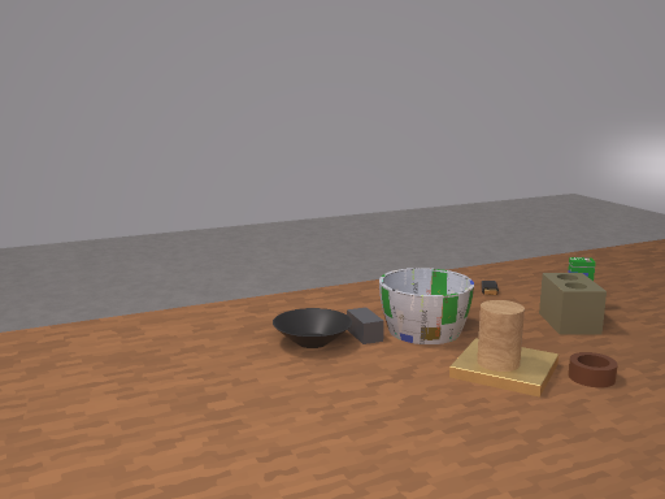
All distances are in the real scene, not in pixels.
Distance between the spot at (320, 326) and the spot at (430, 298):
14.3cm
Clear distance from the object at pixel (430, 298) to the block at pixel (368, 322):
1.0cm
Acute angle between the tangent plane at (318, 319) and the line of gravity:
48°
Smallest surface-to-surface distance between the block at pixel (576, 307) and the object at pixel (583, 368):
9.7cm
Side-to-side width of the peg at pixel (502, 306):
4.5cm
